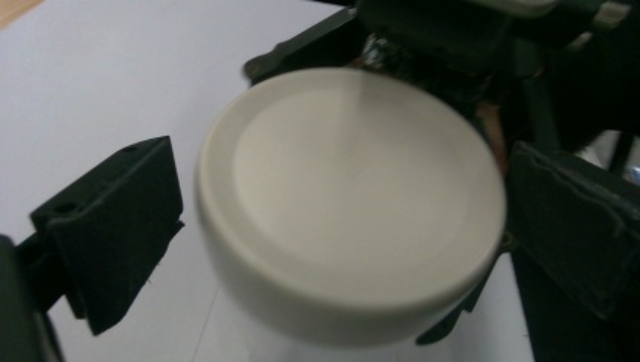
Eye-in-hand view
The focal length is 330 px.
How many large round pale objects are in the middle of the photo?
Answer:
One
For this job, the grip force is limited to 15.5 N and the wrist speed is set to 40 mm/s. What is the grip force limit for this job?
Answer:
The grip force is limited to 15.5 N.
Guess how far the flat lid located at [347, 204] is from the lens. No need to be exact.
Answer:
About 77mm.
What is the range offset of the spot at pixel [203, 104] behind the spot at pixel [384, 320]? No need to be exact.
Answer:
About 245mm.
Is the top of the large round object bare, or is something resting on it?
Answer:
The top of the round object is bare.
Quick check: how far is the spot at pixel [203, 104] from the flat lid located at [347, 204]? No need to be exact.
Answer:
About 271mm.
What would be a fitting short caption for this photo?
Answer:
Pale round object at a robot gripper
